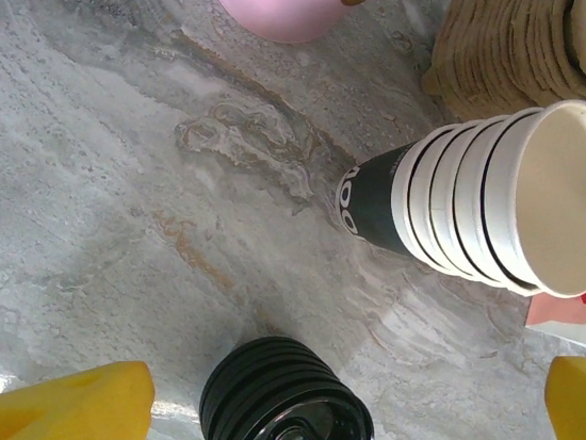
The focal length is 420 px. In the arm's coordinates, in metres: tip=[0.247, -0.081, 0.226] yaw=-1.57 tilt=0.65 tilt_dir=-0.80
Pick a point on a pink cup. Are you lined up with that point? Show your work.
Pink cup: pixel (285, 5)
Spot straight below the gripper: (194, 275)
Offset right in the picture ≈ 0.044 m
Offset up in the picture ≈ 0.167 m
Picture right, in the arm's axes = (cos(yaw), sin(yaw)) = (cos(-1.57), sin(-1.57)) = (0.001, -1.000)
Picture up, in the arm's axes = (-sin(yaw), cos(yaw)) = (1.000, 0.001)
Move = offset right · picture right + offset up · picture up = 0.044 · (0.001, -1.000) + 0.167 · (1.000, 0.001) = (0.167, -0.044) m
New position = tip + move = (0.247, -0.081) + (0.167, -0.044) = (0.414, -0.125) m
Length of the move = √(0.167² + (-0.044)²) = 0.173 m
Lined up (within 0.02 m)? 0.173 ≥ 0.02, so no
